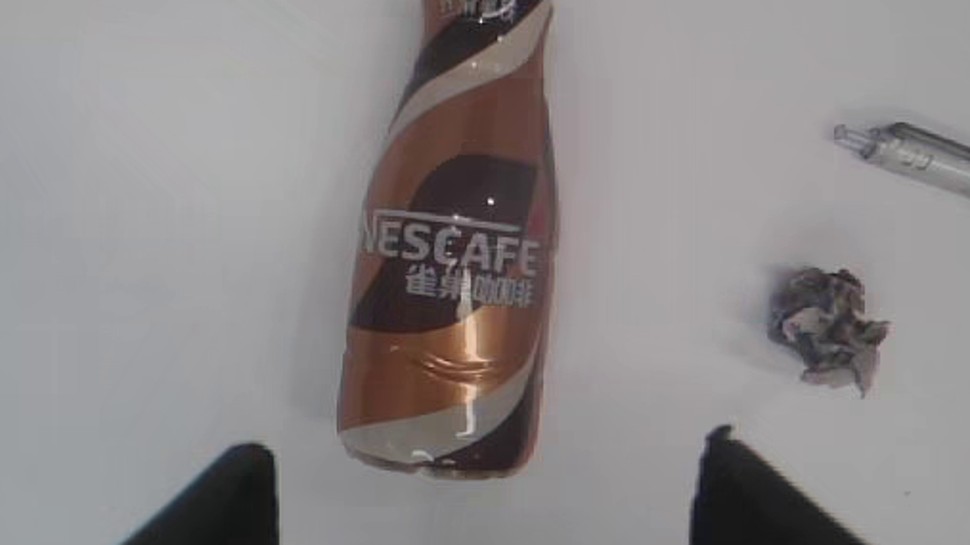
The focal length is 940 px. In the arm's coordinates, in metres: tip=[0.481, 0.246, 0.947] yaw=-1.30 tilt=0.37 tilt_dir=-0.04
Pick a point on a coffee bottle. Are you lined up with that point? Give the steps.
Coffee bottle: at (452, 287)
Where the gripper would land: (423, 374)
Gap right in the picture: about 0.008 m
Gap up in the picture: about 0.023 m
Picture right, in the arm's axes = (cos(yaw), sin(yaw)) = (cos(-1.30), sin(-1.30)) = (0.267, -0.964)
Picture up, in the arm's axes = (-sin(yaw), cos(yaw)) = (0.964, 0.267)
Move = gap right * picture right + gap up * picture up = 0.008 * (0.267, -0.964) + 0.023 * (0.964, 0.267) = (0.024, -0.002) m
Goal = tip + move = (0.481, 0.246) + (0.024, -0.002) = (0.505, 0.244) m
Length of the move = sqrt(0.024^2 + (-0.002)^2) = 0.024 m
Lined up (within 0.02 m)? 0.024 >= 0.02, so no
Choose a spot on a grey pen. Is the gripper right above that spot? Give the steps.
Grey pen: at (907, 150)
Where the gripper would land: (423, 374)
Gap right in the picture: about 0.161 m
Gap up in the picture: about 0.065 m
Picture right, in the arm's axes = (cos(yaw), sin(yaw)) = (cos(-1.30), sin(-1.30)) = (0.267, -0.964)
Picture up, in the arm's axes = (-sin(yaw), cos(yaw)) = (0.964, 0.267)
Move = gap right * picture right + gap up * picture up = 0.161 * (0.267, -0.964) + 0.065 * (0.964, 0.267) = (0.106, -0.138) m
Goal = tip + move = (0.481, 0.246) + (0.106, -0.138) = (0.587, 0.108) m
Length of the move = sqrt(0.106^2 + (-0.138)^2) = 0.174 m
Lined up (within 0.02 m)? 0.174 >= 0.02, so no
